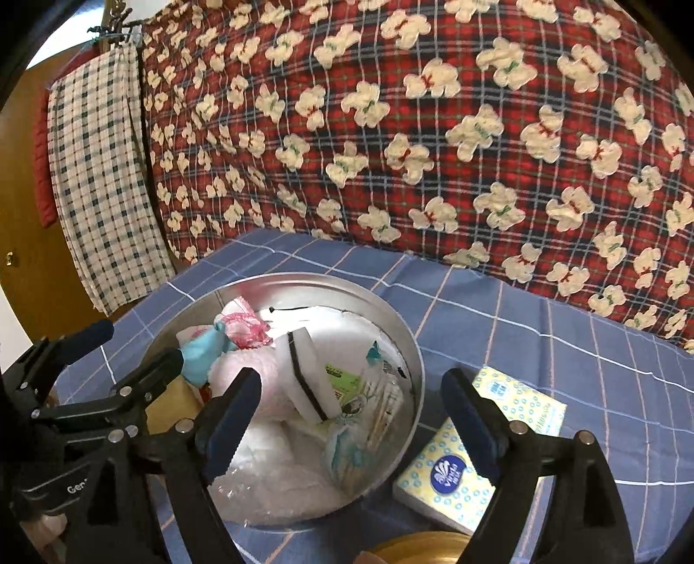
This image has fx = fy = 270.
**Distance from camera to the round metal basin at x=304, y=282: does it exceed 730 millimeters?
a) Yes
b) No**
b) No

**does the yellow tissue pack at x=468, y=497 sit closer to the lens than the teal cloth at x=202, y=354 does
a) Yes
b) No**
a) Yes

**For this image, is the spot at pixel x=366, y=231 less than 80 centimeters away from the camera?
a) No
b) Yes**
b) Yes

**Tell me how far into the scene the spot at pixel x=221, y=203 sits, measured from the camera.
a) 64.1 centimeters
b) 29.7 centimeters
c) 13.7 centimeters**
a) 64.1 centimeters

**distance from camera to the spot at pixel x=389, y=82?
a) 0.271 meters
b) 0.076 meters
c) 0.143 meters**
a) 0.271 meters

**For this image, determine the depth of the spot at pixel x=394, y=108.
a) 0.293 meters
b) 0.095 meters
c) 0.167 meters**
a) 0.293 meters

